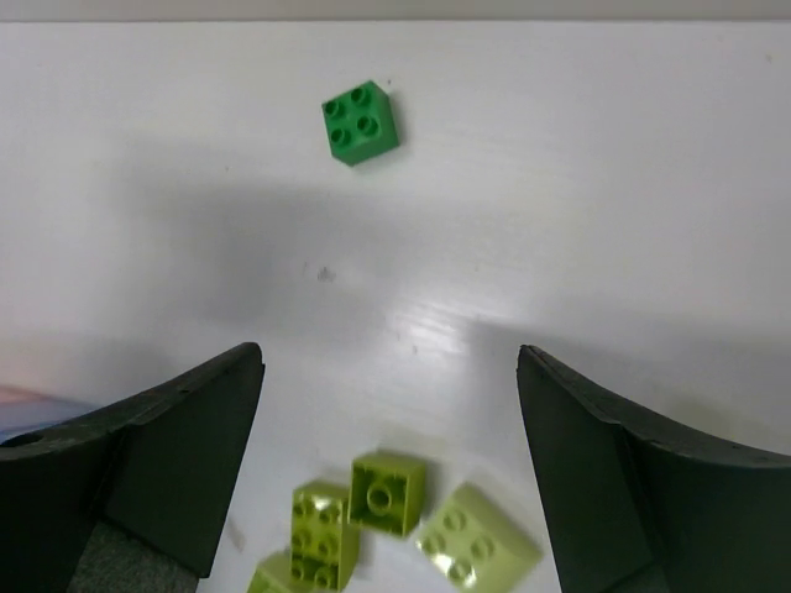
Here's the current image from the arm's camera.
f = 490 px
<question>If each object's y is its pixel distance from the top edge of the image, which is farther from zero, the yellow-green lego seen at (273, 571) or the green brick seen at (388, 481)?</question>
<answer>the yellow-green lego</answer>
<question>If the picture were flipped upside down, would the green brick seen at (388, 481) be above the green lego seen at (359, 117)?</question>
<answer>yes</answer>
